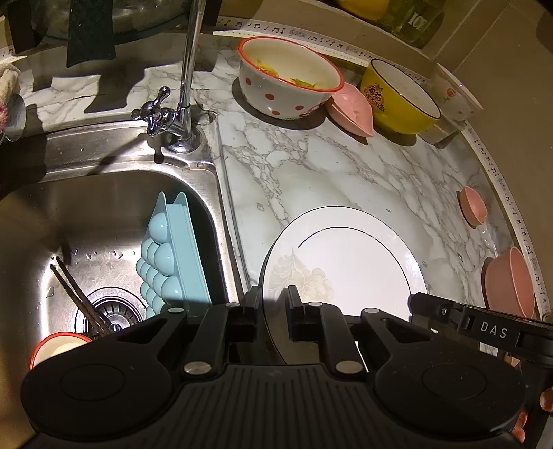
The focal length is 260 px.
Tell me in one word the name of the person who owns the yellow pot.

I can't tell from the photo.

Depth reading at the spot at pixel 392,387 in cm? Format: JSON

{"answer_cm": 5}

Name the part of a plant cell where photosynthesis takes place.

The chloroplast

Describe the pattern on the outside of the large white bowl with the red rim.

Red polka dots

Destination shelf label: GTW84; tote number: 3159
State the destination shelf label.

GTW84

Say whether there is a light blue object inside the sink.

Yes, there is a light blue object inside the sink.

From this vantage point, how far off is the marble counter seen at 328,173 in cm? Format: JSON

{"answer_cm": 26}

